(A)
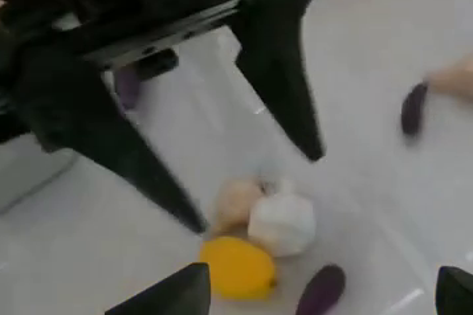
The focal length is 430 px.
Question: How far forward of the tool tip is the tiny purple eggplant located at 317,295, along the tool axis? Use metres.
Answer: 0.18 metres

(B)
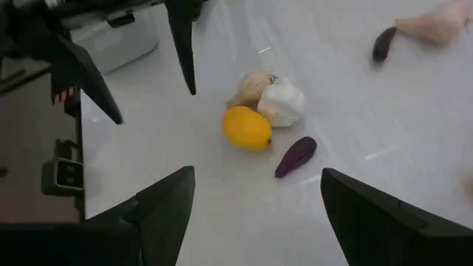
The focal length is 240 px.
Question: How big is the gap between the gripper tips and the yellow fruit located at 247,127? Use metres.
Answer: 0.16 metres

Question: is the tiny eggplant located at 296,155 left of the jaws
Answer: no

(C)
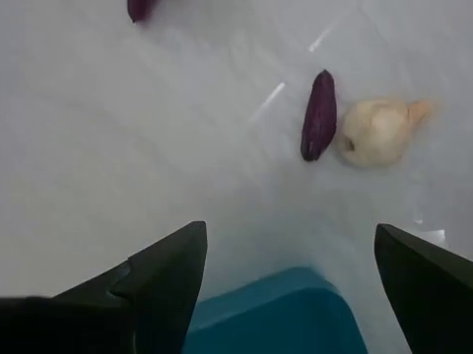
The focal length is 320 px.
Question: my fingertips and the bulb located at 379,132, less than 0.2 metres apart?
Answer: yes

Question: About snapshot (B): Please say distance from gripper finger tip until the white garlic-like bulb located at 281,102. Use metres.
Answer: 0.18 metres

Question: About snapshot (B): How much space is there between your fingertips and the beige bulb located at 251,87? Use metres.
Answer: 0.21 metres

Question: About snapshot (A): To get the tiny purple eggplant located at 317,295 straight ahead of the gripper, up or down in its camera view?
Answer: down

